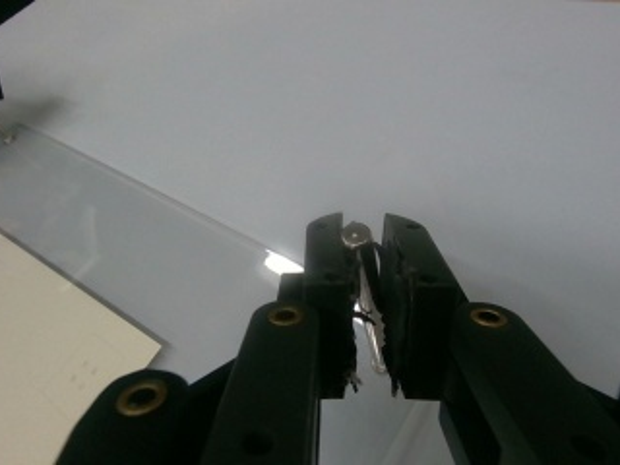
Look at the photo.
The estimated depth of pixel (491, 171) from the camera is 6.4in.
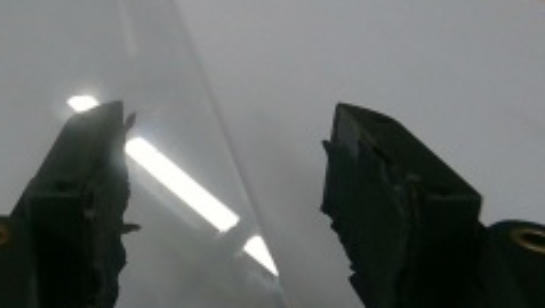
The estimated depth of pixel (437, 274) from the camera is 3.2in.
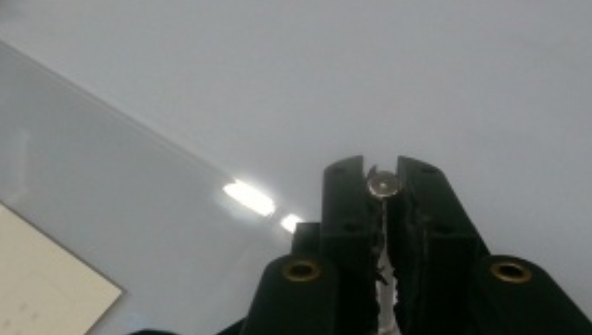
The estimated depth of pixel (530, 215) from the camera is 5.9in.
